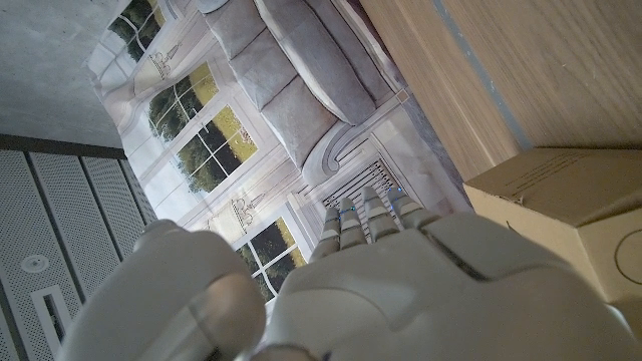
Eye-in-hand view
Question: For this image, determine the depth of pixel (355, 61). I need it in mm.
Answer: From the lens, pixel (355, 61) is about 585 millimetres away.

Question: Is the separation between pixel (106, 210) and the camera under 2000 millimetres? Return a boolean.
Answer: True

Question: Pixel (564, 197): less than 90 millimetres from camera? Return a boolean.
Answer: False

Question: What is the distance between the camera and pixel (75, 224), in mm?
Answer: Measured from the camera, pixel (75, 224) is 1103 millimetres away.

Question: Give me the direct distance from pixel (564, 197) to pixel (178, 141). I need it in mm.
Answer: distance from pixel (564, 197) to pixel (178, 141) is roughly 824 millimetres

